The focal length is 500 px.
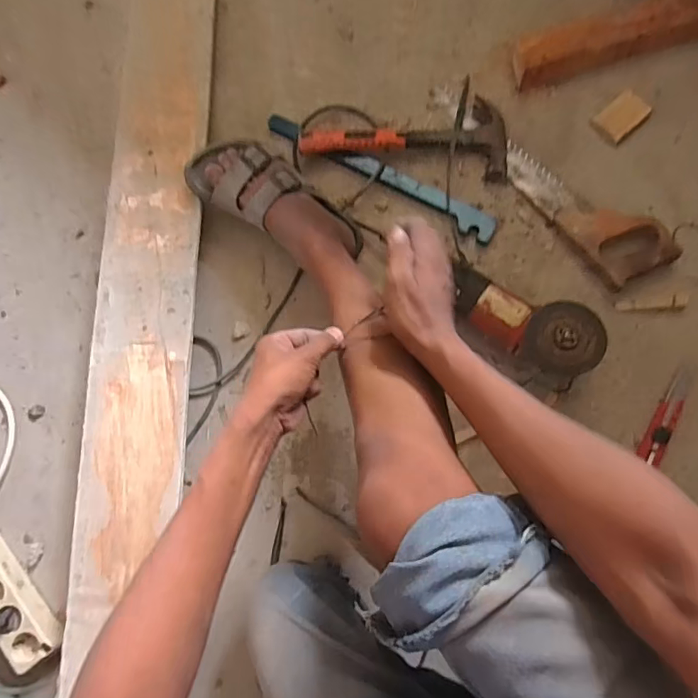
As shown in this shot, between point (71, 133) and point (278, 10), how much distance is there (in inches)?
15.69

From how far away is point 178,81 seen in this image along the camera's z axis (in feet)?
2.742

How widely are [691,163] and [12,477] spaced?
3.663 ft

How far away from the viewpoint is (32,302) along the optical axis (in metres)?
0.814

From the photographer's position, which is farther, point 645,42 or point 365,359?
point 645,42

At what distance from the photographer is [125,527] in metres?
0.627

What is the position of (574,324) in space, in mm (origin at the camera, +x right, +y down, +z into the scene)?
(284, -27, 622)

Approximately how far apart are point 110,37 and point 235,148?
0.395 m

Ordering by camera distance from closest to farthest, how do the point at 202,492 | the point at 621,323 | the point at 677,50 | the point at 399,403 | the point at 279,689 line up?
the point at 202,492 < the point at 399,403 < the point at 279,689 < the point at 621,323 < the point at 677,50

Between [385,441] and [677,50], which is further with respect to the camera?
[677,50]

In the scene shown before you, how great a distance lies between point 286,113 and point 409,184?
0.239 metres

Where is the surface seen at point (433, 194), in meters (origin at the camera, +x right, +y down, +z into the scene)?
(0.128, -0.224, 0.768)

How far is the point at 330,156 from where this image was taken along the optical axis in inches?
31.70

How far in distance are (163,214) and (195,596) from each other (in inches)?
23.04

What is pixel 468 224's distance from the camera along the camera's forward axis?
0.755 metres

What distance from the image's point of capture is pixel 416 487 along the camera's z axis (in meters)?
0.370

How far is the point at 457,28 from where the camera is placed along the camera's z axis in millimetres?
840

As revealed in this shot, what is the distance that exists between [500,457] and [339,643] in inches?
11.12

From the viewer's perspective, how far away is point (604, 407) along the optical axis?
0.688 metres

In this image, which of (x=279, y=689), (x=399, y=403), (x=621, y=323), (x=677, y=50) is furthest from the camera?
(x=677, y=50)

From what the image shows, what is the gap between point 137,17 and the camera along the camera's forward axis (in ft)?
2.850

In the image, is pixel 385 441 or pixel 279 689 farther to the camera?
pixel 279 689

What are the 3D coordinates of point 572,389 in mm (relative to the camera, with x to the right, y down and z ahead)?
(317, 61, 692)
